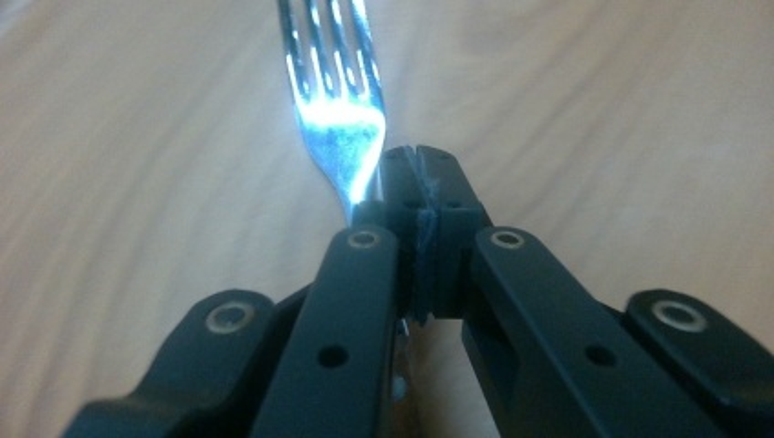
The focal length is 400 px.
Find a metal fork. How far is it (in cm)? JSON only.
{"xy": [325, 31], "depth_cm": 11.4}
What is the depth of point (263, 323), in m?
0.06
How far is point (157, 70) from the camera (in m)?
0.11
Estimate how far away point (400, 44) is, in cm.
11.5
